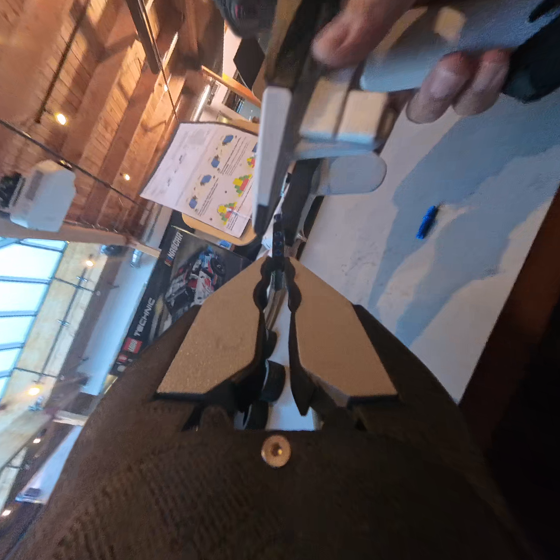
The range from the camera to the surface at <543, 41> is 4.0 inches.
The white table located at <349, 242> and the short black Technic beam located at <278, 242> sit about 6.2 inches from each other.
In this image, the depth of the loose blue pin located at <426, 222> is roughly 6.8 inches.
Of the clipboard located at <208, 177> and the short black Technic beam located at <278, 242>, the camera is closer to the short black Technic beam.
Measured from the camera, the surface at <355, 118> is 4.4 inches away.
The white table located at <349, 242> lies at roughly 10.8 inches from the camera.
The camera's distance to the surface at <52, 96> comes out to 125.8 inches.
